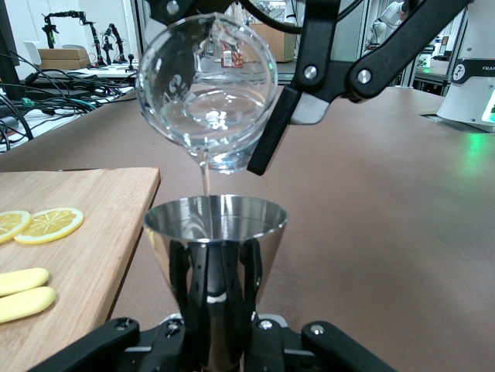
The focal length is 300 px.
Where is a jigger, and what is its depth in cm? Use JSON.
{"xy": [215, 243], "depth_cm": 9.0}
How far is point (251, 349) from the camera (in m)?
0.097
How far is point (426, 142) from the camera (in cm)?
60.4
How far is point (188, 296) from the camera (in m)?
0.097
